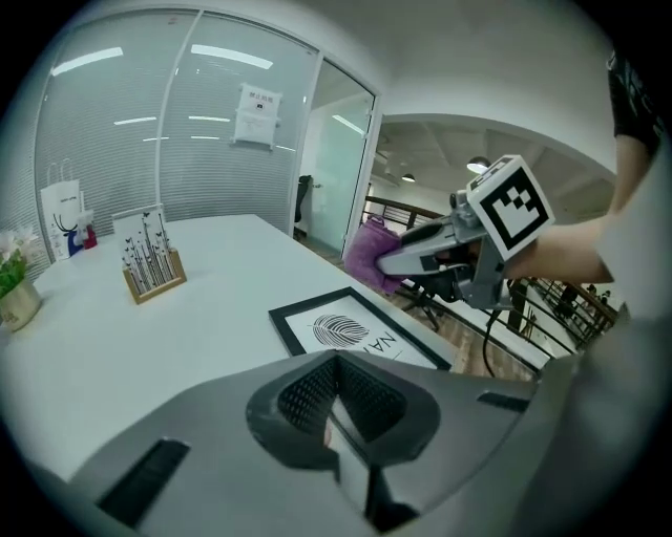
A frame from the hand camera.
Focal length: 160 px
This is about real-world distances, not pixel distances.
What is the direct line distance between the spot at (462, 214) and the spot at (313, 208)?
Answer: Somewhere around 293 cm.
Find the distance between the spot at (470, 365) and the camera.
Answer: 95 cm.
Which one is closer up, the spot at (362, 339) or the spot at (372, 314)?
Answer: I'd say the spot at (362, 339).
Not the pixel distance, the real one: how far is the spot at (231, 151) from the spot at (224, 248)?
Answer: Roughly 114 cm.
By what amount is the spot at (313, 208) deeper than the spot at (231, 151)?
Answer: Approximately 187 cm.
Of the spot at (462, 214) and the spot at (224, 248), which lies nearer to the camera?
Answer: The spot at (462, 214) is closer to the camera.
How far is the spot at (372, 314) from the spot at (362, 339)?
Answer: approx 5 cm
